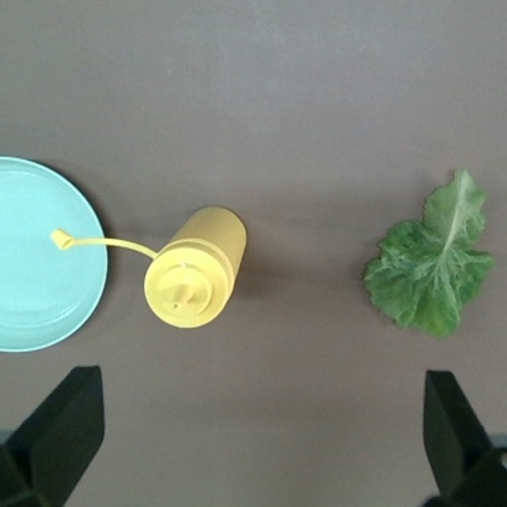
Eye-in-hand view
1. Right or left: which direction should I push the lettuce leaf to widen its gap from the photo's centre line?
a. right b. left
a
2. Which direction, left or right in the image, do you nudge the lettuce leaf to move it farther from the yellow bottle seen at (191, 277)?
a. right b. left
a
